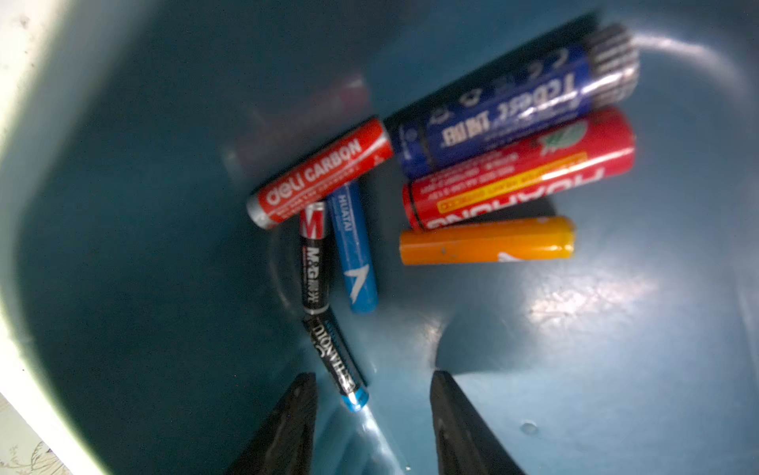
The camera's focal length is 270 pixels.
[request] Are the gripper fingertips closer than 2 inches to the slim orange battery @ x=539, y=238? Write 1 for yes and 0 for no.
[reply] 0
